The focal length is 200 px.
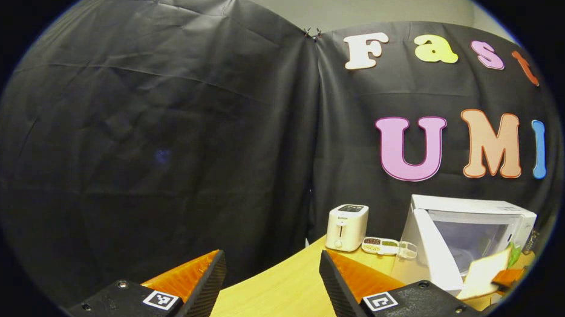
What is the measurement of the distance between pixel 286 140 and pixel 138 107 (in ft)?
1.743

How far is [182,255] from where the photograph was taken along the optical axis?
1.277 ft

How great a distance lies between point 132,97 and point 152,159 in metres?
0.184

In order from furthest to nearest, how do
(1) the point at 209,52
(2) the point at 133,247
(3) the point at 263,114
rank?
(3) the point at 263,114
(1) the point at 209,52
(2) the point at 133,247

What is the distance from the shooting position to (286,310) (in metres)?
0.251

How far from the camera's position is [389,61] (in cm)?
70.0

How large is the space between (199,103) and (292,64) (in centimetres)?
52.0

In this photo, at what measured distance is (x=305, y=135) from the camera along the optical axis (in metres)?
0.818

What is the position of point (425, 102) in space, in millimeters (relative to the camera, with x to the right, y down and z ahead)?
(582, -269, 596)

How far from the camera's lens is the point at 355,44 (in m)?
0.816

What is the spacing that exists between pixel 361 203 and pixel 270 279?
55.0cm

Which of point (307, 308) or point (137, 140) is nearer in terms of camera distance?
point (307, 308)

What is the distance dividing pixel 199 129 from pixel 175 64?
229 millimetres

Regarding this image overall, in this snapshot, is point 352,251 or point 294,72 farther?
point 294,72

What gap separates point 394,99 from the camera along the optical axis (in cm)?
68.9

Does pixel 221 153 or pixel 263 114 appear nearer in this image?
pixel 221 153

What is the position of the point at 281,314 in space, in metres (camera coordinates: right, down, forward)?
(0.003, 0.316, 0.236)

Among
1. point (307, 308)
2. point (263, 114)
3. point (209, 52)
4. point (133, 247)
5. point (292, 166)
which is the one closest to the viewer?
point (307, 308)

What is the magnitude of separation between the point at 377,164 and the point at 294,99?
464 mm

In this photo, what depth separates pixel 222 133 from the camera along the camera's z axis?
1.703ft

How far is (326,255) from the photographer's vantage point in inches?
4.80

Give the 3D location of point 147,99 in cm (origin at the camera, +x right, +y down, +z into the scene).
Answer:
(-32.3, -16.8, 36.5)

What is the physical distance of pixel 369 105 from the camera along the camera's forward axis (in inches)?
30.23
